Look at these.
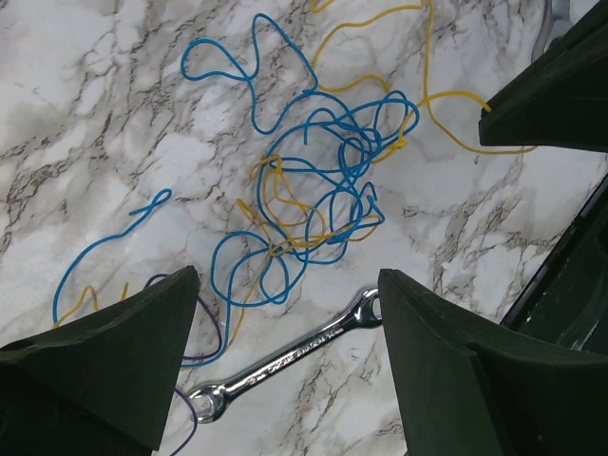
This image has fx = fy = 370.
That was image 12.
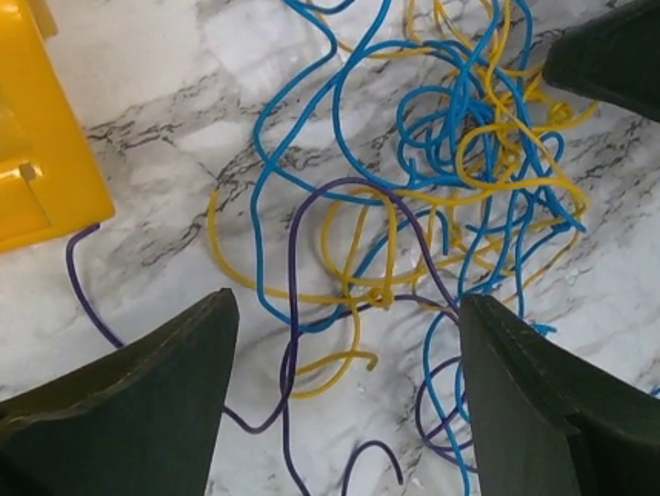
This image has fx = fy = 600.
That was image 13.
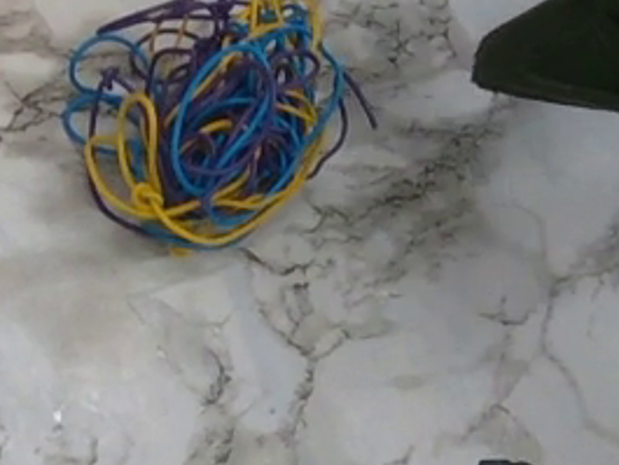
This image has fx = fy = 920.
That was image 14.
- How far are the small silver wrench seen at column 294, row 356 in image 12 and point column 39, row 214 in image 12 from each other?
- 17.1 centimetres.
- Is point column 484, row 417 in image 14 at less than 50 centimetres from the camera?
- Yes.
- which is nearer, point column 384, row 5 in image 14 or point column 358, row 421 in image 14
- Point column 358, row 421 in image 14.
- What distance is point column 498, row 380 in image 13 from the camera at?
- 10.6 centimetres.
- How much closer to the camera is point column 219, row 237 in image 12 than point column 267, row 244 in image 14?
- 9.5 centimetres.
